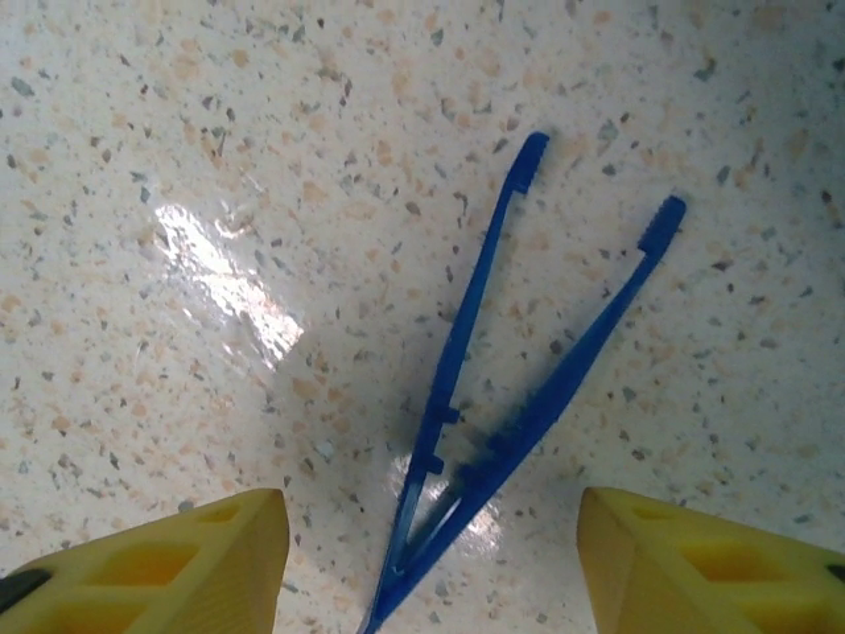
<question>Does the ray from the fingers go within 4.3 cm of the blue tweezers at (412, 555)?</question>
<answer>yes</answer>
